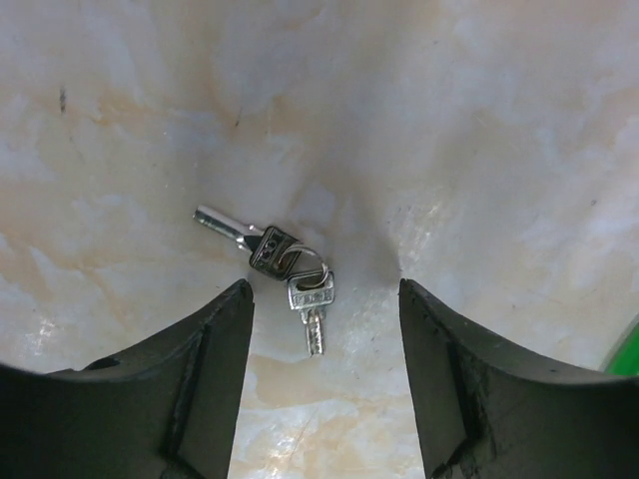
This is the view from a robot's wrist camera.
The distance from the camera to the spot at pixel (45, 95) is 125 millimeters.
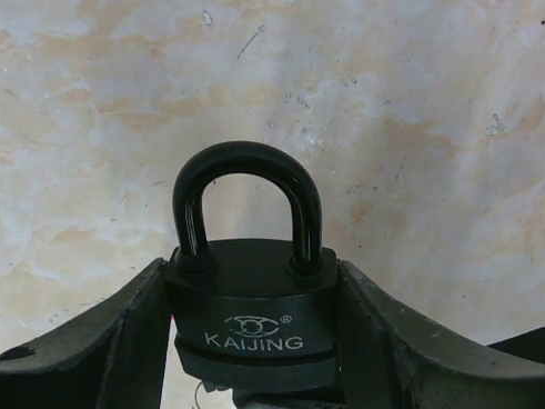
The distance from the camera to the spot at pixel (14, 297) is 221 millimeters.
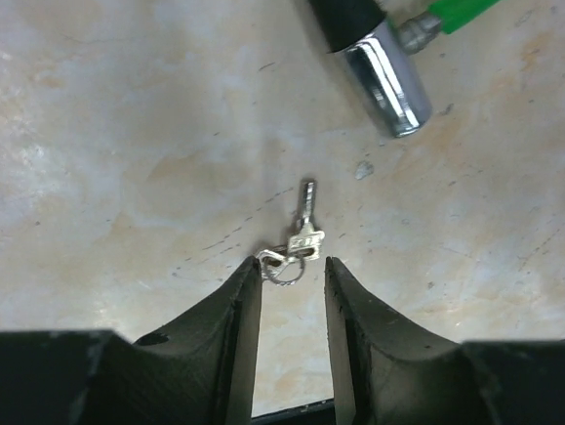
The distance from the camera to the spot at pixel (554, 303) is 249 millimeters.
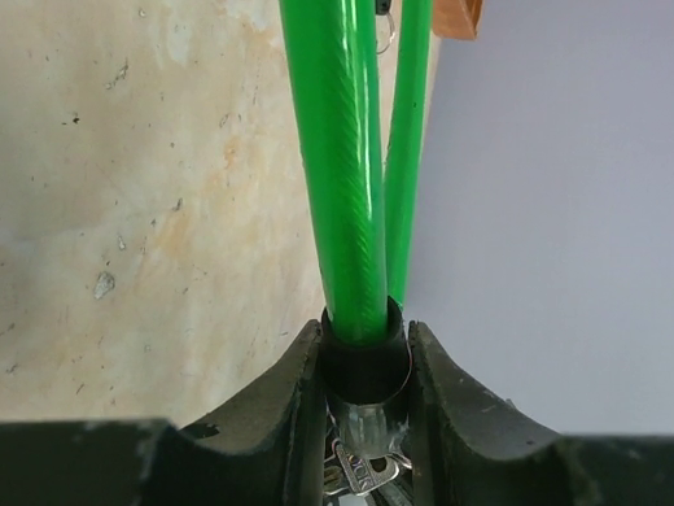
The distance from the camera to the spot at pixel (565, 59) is 676 millimeters.
